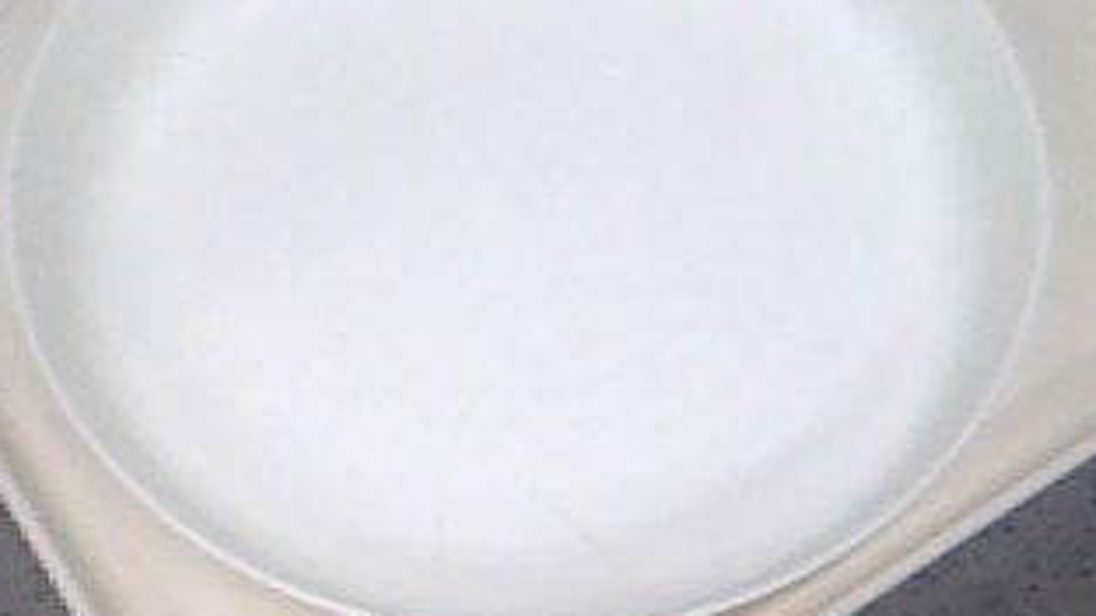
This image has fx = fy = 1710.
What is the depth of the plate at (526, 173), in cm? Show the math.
Real size ≈ 18.5 cm
Edges: (8, 208), (1045, 208)
Apparent size = 1045 − 8 = 1037 px
Depth = focal length × real size / apparent size = 1710 × 18.5 / 1037 = 30.5 cm
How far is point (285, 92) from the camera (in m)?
0.34
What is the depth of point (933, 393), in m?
0.30
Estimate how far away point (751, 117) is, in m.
0.33
